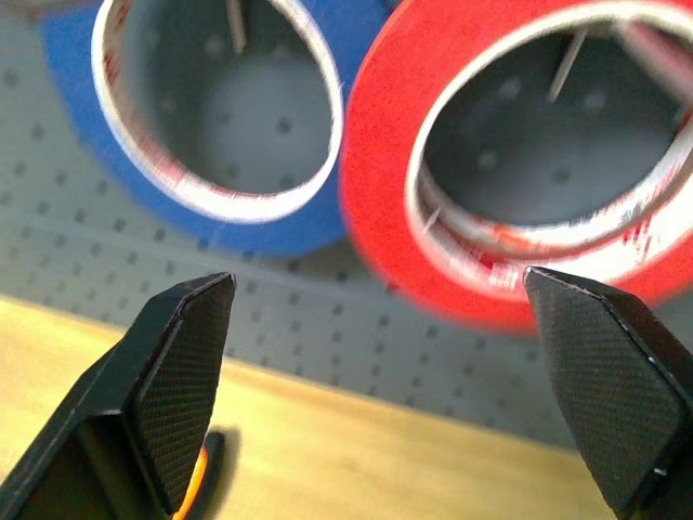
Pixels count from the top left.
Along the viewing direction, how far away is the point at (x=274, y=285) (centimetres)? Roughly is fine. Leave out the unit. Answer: 23
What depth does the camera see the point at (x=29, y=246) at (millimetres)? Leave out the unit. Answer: 267
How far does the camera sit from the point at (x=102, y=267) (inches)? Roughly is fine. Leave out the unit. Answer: 10
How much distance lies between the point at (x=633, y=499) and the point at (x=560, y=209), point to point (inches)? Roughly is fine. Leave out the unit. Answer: 4
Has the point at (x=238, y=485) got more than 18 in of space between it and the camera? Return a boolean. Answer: false
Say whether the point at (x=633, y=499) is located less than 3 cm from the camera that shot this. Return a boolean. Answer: false
